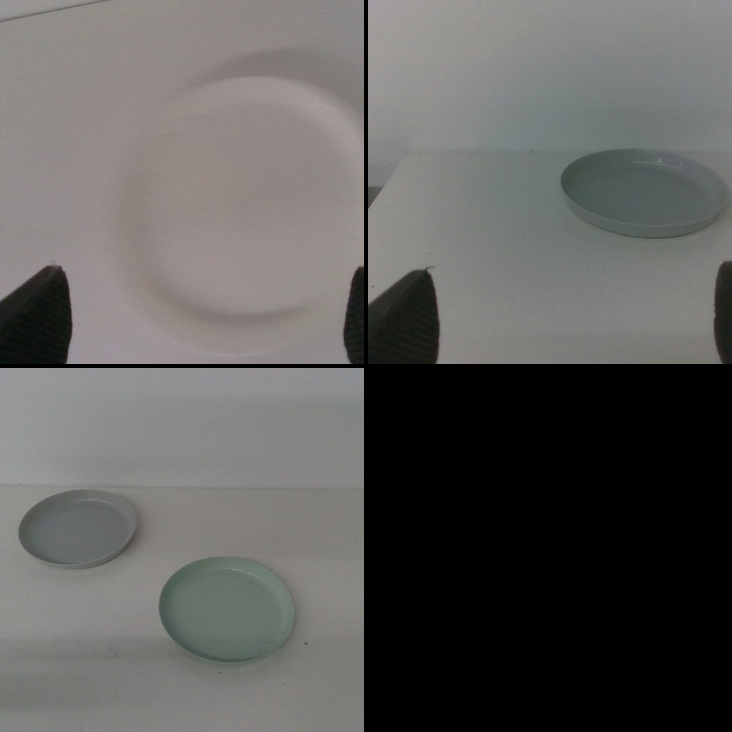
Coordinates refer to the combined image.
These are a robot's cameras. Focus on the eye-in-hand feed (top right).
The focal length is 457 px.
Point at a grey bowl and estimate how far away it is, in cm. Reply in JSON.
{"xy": [644, 190], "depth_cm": 53.8}
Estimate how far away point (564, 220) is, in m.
0.483
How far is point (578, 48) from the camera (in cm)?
58.0
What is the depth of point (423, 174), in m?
0.580
